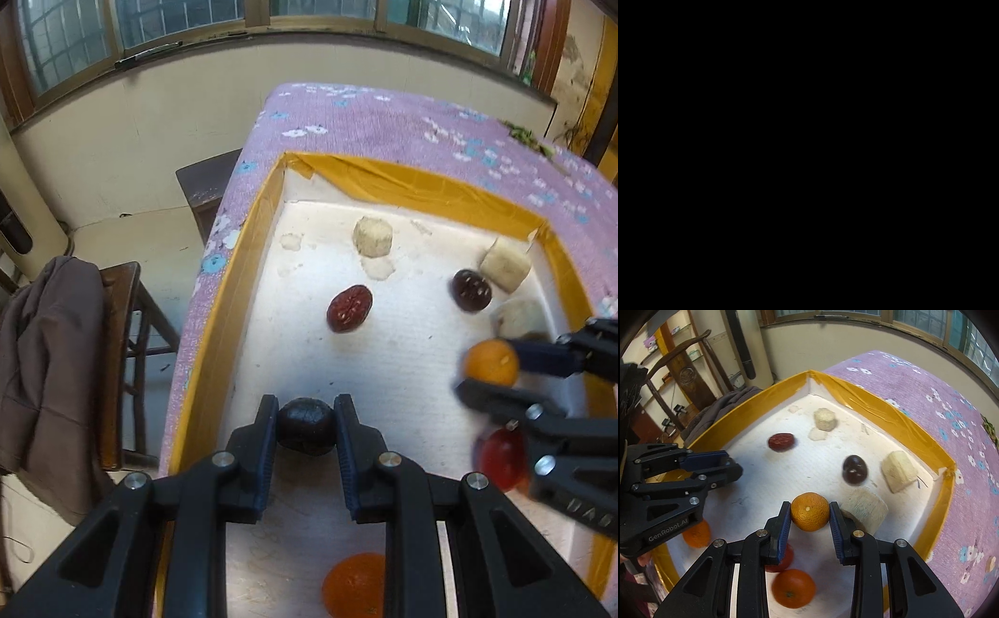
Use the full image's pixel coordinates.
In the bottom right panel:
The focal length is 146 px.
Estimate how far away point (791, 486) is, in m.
0.14
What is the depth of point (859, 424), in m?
0.17
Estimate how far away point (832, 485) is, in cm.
13.7
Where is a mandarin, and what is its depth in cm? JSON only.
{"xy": [810, 514], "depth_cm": 10.1}
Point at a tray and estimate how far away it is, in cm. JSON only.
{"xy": [880, 402], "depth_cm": 13.9}
